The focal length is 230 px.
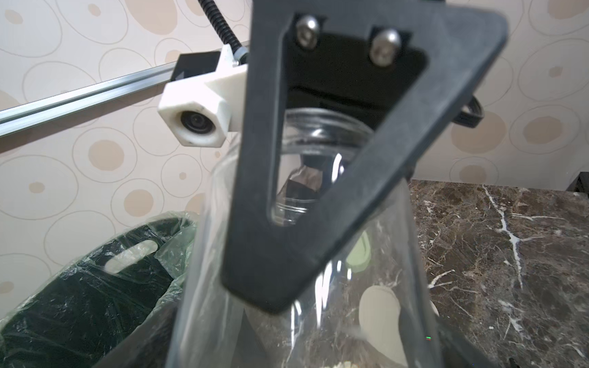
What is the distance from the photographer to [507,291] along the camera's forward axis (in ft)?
1.149

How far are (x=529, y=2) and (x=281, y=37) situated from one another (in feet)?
2.102

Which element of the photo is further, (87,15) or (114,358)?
(87,15)

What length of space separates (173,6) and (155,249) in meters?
0.529

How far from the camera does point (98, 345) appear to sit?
28.8 centimetres

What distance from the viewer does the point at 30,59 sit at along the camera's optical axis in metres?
0.378

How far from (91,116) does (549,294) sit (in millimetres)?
820

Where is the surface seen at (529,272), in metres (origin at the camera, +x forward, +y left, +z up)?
(0.361, -0.374, -0.132)

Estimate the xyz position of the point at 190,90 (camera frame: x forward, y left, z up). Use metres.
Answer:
(0.123, 0.056, 0.047)

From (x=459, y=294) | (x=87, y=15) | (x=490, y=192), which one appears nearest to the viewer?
(x=459, y=294)

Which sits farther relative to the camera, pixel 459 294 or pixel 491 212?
pixel 491 212

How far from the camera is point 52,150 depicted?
1.343 feet

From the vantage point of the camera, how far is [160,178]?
0.552 meters

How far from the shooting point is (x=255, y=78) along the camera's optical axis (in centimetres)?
5.7

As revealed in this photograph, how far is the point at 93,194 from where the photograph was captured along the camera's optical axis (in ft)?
1.505

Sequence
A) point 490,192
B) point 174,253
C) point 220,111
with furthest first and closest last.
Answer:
point 490,192, point 174,253, point 220,111

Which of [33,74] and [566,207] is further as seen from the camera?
[566,207]

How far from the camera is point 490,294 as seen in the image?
1.159 ft

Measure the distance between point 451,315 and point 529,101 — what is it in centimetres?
46.3

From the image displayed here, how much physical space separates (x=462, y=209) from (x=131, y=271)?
2.062ft

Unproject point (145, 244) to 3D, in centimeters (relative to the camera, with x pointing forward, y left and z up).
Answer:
(31.6, 20.6, -7.8)

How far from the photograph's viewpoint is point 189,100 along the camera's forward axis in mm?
122

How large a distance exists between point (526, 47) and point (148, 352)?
0.704 meters
